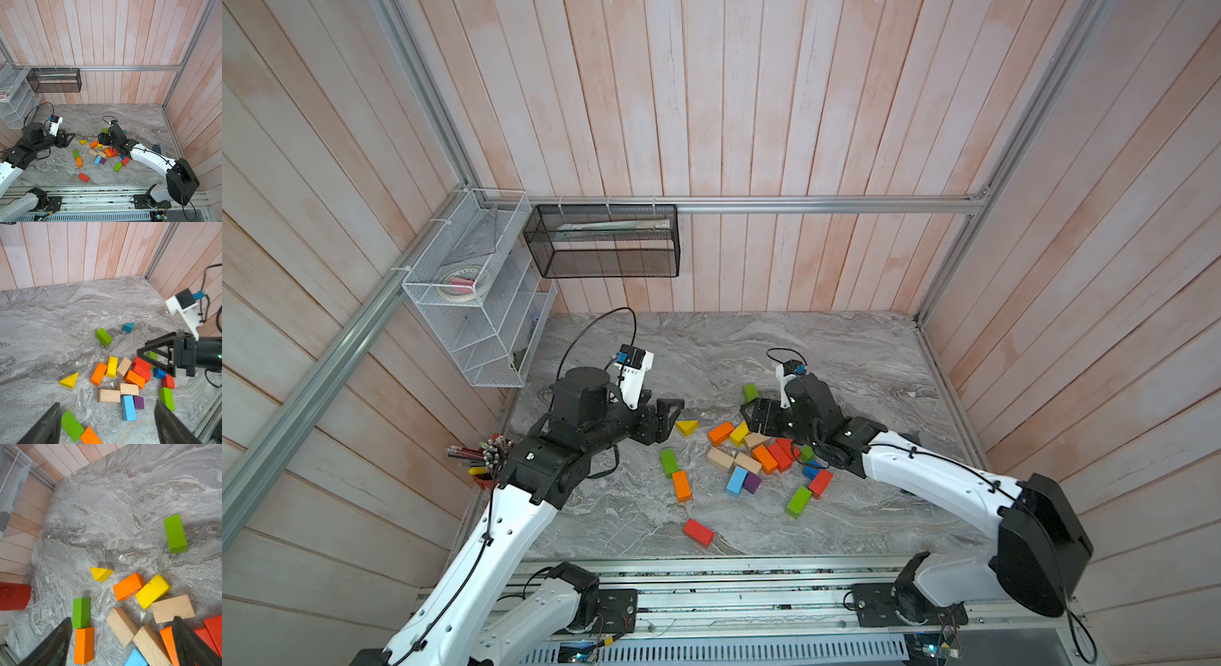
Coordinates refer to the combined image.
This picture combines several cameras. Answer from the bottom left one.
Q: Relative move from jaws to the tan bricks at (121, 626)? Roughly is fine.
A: To bring the fingertips to the tan bricks at (121, 626), the gripper must move 0.00 meters to the left, 0.13 meters down and 0.09 meters forward.
